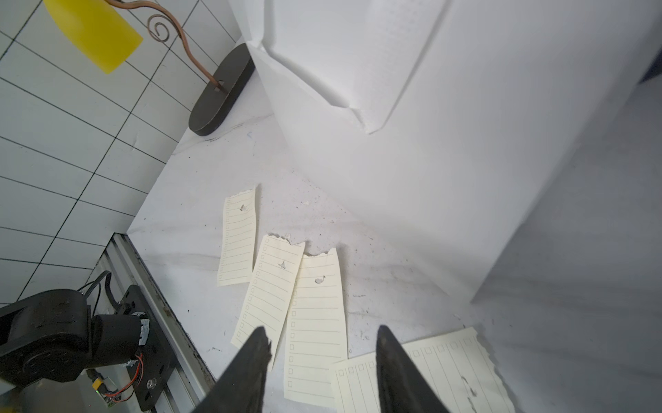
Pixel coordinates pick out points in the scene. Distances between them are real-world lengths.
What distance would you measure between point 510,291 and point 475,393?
0.072 m

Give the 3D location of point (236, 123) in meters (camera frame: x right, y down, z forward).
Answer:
(-0.168, -0.153, 0.453)

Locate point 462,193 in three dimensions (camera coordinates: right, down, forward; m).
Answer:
(0.065, -0.006, 0.107)

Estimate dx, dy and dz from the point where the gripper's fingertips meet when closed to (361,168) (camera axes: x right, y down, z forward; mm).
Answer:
(28, -77, 73)

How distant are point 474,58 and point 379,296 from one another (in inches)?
7.39

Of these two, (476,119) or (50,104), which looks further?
(50,104)

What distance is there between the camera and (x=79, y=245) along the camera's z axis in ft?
1.641

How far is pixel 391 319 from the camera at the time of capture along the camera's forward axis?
0.673 ft

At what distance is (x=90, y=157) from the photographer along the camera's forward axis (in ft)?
1.561

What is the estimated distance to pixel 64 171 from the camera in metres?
0.453

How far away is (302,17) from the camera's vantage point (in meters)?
0.128

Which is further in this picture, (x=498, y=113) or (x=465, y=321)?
(x=465, y=321)

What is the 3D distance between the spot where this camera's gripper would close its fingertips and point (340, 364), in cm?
14.6

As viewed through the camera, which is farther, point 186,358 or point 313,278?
point 186,358

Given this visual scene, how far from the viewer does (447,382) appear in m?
0.173

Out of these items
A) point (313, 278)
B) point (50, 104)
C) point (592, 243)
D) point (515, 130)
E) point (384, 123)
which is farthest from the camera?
point (50, 104)

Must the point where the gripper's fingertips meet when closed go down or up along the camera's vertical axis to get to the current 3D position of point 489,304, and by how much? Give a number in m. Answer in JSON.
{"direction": "down", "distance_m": 0.019}

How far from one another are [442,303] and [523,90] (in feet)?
0.545

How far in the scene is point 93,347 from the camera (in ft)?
0.950

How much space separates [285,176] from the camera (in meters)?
0.333

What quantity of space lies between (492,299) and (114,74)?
0.701m

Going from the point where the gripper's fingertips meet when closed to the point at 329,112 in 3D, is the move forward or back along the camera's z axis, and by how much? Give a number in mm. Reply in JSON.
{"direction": "forward", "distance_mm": 57}

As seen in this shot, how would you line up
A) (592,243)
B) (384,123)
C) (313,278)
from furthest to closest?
(313,278), (592,243), (384,123)

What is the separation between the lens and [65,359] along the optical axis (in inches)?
10.45

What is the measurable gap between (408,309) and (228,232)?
269mm

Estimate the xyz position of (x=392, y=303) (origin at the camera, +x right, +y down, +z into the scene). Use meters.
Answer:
(0.064, 0.082, 0.209)

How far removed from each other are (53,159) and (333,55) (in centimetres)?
60.3
